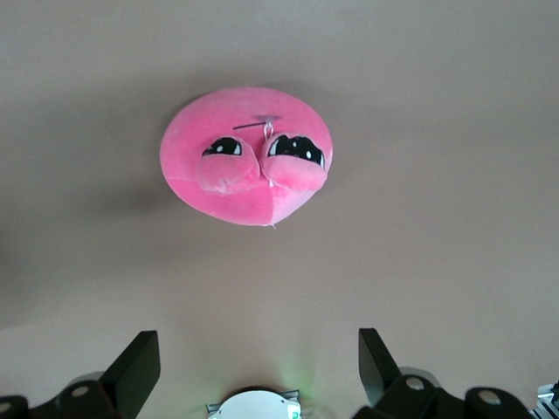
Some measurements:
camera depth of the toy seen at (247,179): 0.256 m
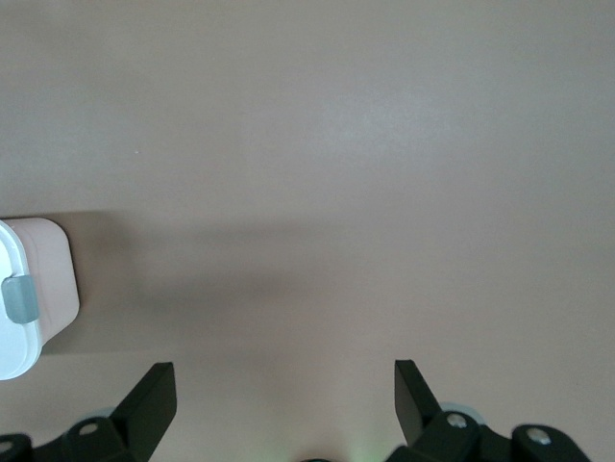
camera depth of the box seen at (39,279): 0.535 m
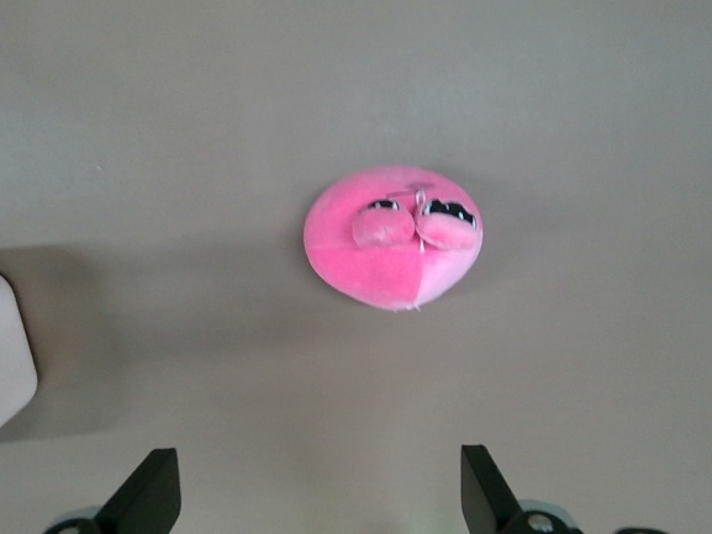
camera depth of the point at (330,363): 0.623 m
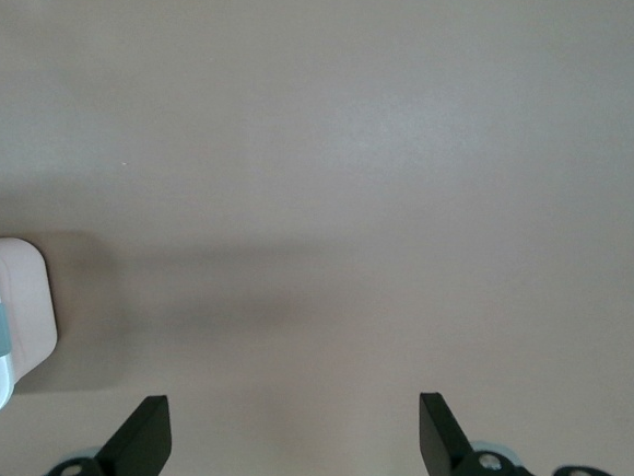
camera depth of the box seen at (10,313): 0.535 m
